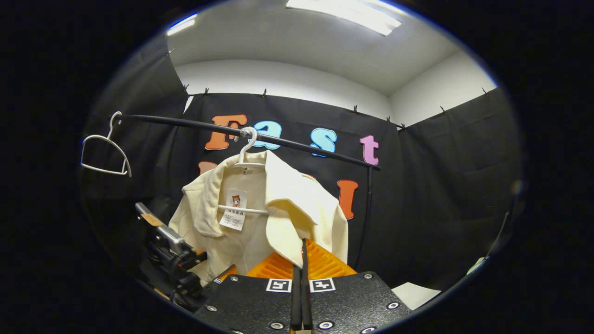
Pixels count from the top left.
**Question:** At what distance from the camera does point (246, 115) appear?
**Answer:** Estimated at 101.6 centimetres.

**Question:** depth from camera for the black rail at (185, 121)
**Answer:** I'd say 26.1 centimetres.

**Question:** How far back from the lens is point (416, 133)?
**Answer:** Close to 100.4 centimetres.

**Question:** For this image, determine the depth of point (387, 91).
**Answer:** Point (387, 91) sits about 183.8 centimetres away.

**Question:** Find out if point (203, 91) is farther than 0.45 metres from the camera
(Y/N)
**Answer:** Y.

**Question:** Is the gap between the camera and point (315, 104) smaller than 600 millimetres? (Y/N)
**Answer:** N.

